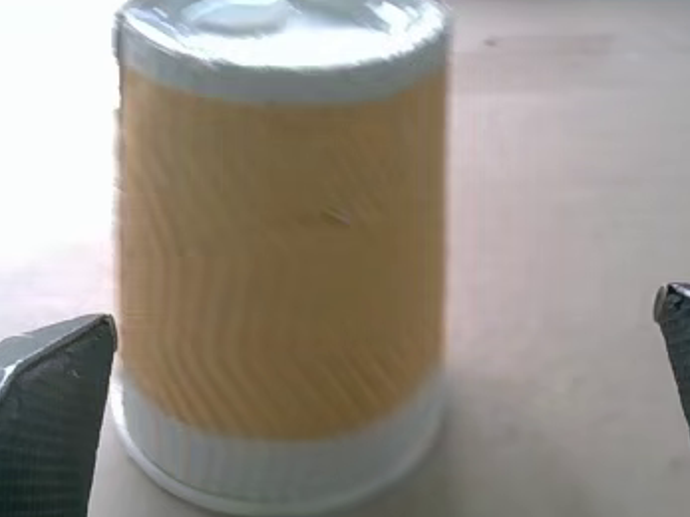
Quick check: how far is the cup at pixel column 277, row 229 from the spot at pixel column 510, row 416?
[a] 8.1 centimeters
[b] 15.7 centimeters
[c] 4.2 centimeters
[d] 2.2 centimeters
[a]
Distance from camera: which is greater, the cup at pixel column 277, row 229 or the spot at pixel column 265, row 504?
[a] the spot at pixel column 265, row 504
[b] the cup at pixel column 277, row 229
[a]
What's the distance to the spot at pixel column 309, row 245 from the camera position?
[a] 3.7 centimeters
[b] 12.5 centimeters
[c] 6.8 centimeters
[b]
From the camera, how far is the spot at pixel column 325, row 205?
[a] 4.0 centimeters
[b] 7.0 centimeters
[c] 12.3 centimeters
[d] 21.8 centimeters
[c]
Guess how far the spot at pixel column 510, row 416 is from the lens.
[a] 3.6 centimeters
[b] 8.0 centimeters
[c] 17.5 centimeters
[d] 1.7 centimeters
[c]
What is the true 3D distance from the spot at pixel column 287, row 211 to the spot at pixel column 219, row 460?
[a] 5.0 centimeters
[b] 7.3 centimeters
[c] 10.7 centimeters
[a]
